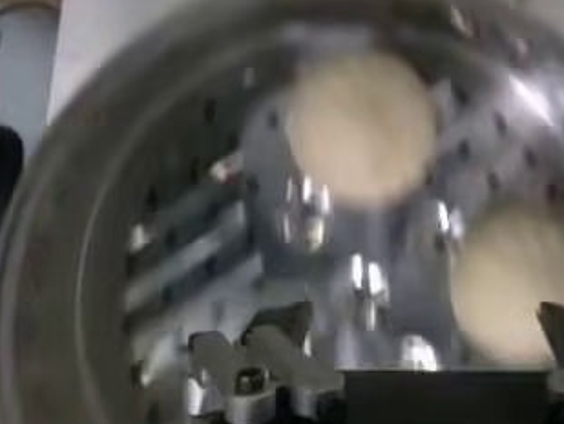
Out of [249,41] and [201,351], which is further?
[249,41]

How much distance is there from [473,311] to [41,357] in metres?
0.196

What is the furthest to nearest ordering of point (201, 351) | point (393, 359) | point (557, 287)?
point (393, 359) > point (557, 287) > point (201, 351)

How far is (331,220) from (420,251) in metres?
0.050

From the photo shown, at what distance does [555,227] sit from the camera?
10.81 inches

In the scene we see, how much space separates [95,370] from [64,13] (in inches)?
11.25

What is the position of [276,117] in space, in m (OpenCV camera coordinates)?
(-0.002, -0.049, 0.316)

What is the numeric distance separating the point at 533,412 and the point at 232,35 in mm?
201

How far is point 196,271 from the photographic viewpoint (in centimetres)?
32.3

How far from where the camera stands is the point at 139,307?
0.326 meters

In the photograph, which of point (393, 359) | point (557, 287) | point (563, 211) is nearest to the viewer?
point (557, 287)

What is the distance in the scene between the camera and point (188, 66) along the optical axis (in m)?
0.291

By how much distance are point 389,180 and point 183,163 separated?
0.110 metres

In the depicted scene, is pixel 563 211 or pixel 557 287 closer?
pixel 557 287

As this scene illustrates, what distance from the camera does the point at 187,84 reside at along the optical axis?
0.308 meters

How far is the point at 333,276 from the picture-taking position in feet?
1.035

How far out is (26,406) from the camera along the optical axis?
0.270 m

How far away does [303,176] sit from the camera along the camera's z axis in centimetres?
29.3

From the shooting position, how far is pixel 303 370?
0.161m

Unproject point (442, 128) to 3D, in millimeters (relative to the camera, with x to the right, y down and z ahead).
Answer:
(85, -44, 306)

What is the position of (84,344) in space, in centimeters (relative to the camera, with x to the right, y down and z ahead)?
(-9.5, 6.5, 32.5)

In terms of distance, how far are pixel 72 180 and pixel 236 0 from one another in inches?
4.42

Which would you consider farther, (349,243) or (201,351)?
(349,243)
